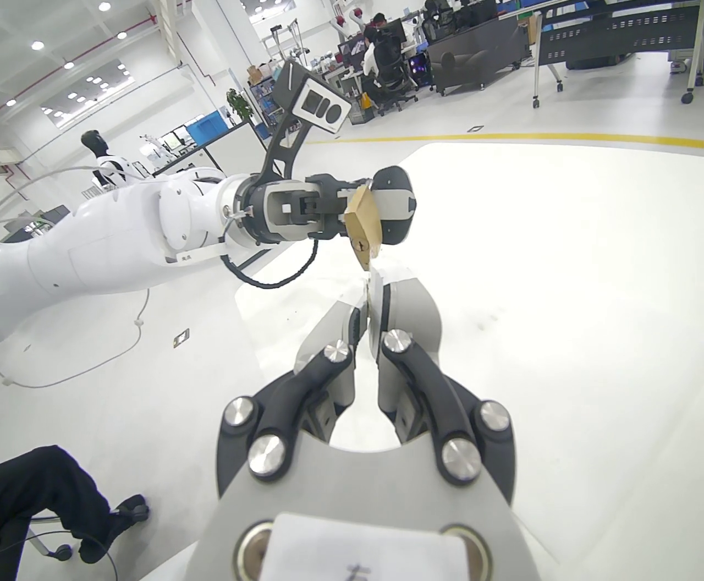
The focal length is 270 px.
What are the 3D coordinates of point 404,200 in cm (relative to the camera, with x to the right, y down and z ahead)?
(3.5, -5.1, 18.4)

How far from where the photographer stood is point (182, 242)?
0.863 feet

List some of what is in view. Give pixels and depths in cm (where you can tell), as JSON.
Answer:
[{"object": "small silver key", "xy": [373, 275]}, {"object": "padlock", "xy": [363, 225], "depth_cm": 15.8}]

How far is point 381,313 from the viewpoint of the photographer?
101mm

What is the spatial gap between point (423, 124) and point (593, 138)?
76.58 inches

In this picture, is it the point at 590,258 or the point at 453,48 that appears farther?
the point at 453,48

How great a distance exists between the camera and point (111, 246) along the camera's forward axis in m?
0.248

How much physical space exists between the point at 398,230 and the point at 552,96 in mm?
3058

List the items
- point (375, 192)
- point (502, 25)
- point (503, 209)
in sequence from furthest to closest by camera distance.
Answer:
point (502, 25), point (503, 209), point (375, 192)

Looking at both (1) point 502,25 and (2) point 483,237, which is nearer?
(2) point 483,237

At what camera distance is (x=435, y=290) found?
319mm

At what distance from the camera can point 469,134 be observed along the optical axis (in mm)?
2306

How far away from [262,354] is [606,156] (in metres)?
0.582

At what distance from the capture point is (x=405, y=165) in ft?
2.058

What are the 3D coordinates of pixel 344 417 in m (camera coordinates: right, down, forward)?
(-0.011, 0.143, 0.256)

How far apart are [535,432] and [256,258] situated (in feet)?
7.329

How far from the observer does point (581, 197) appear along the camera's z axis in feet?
1.072

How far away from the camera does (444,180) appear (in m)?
0.507
